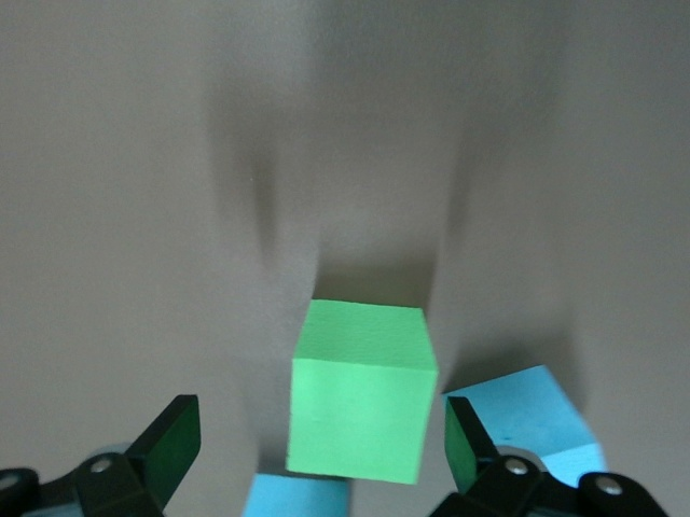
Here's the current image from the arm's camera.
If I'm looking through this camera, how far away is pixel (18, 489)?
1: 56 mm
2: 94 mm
2
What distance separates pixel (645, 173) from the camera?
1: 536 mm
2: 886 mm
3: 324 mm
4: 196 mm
4
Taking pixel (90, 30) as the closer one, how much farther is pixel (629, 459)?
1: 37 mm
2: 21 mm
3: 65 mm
3
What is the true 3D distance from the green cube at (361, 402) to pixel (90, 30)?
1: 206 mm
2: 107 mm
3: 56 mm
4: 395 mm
1
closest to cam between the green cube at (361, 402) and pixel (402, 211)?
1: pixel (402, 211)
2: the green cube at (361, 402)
2
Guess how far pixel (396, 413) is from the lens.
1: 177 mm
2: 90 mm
1
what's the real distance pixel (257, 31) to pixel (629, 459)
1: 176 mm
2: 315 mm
2
